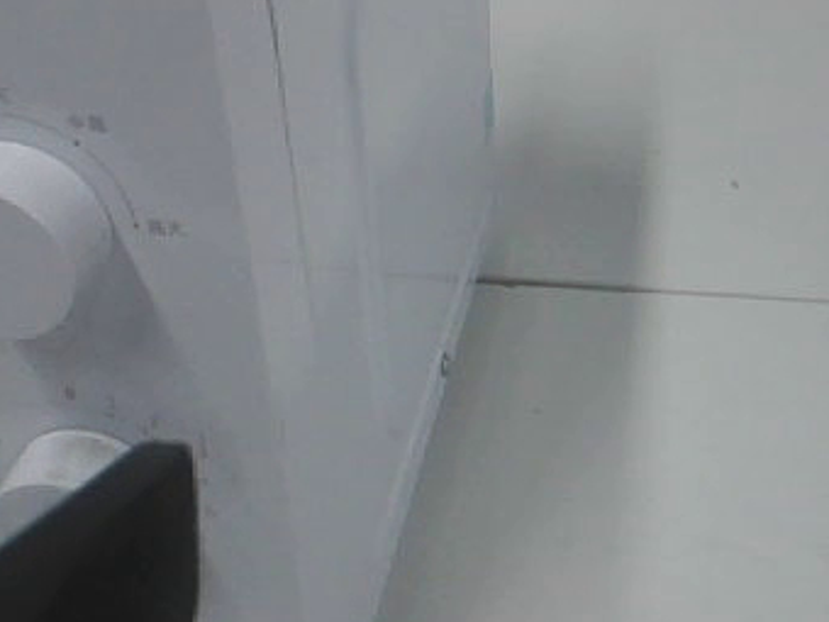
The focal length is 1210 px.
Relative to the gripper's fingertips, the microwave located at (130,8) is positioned 0.07 m left, 0.03 m up and 0.12 m forward.
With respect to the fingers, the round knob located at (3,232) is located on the left.
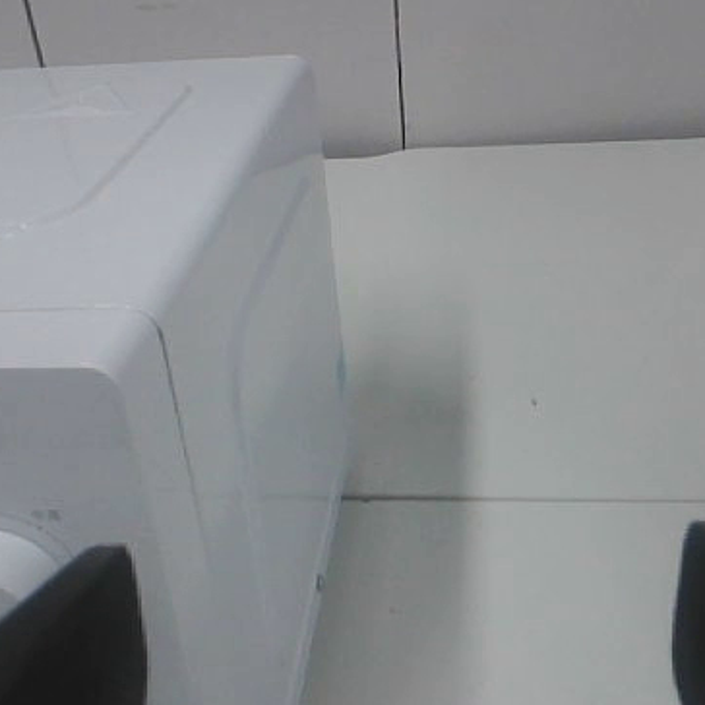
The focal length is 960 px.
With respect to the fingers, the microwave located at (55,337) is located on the left.
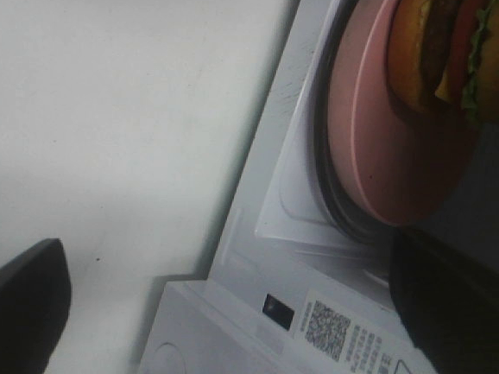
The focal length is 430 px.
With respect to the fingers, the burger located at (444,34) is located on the right.
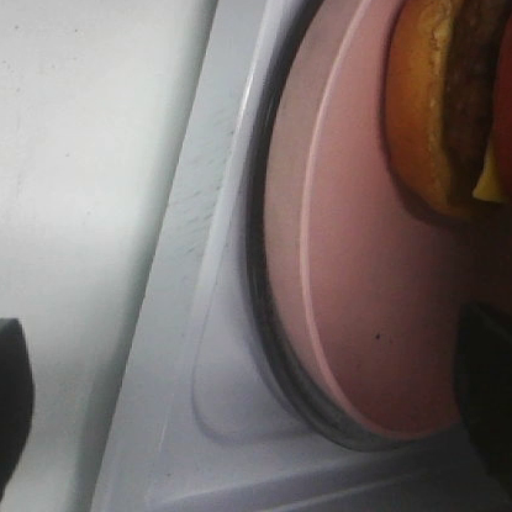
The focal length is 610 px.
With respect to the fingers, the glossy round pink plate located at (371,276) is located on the right.
